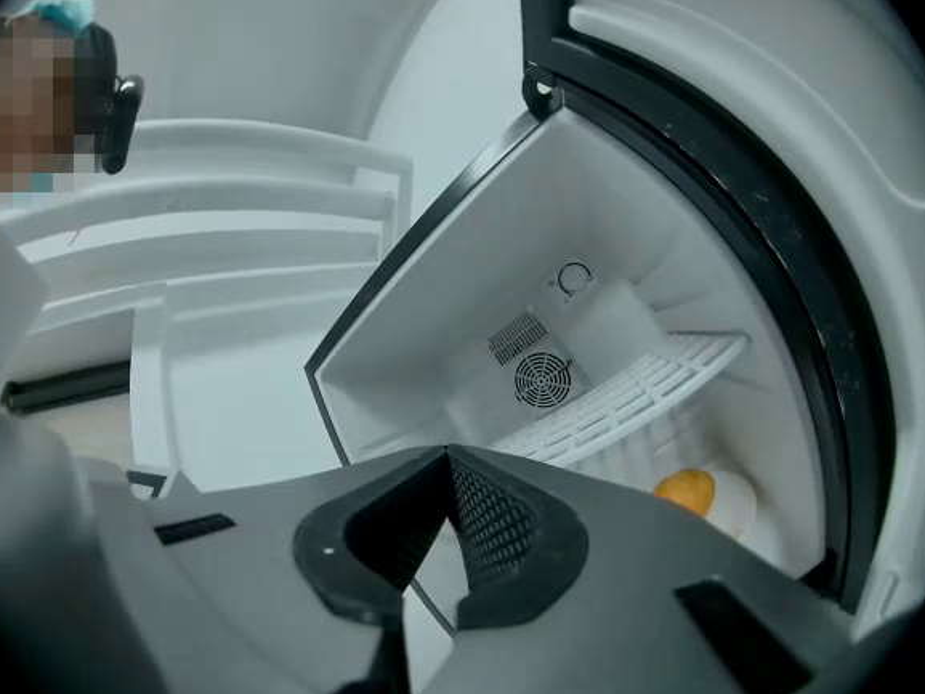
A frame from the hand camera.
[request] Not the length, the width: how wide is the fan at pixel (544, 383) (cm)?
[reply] 8.5
